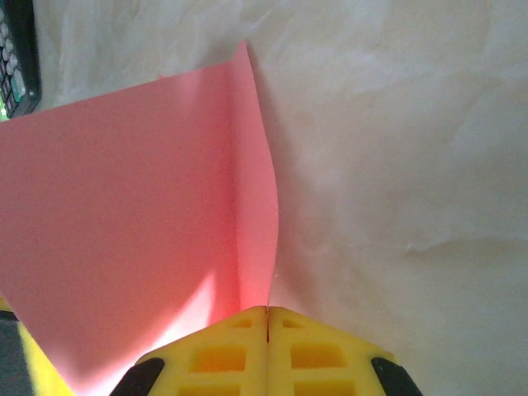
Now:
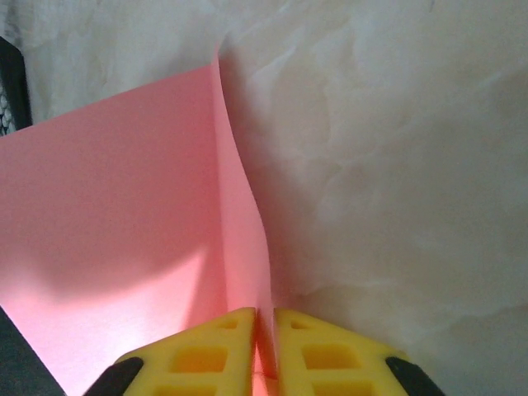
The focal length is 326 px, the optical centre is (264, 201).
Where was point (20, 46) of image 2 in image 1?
out of view
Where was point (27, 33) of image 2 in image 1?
out of view
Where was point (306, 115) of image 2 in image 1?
[452, 13]
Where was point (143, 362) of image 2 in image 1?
on the gripper
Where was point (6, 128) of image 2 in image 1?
[10, 75]
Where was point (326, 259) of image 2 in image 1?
[463, 205]
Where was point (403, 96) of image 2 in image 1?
out of view
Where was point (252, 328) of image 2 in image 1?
on the gripper
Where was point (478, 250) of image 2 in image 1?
out of view
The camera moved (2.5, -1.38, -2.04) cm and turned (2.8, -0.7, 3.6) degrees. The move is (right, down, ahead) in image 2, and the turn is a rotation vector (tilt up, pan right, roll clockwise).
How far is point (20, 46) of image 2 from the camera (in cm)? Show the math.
In image 1: out of view, so can't triangulate
Estimated depth ≈ 35.0 cm
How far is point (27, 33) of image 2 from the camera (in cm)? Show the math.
In image 1: out of view, so can't triangulate
Estimated depth ≈ 32.0 cm
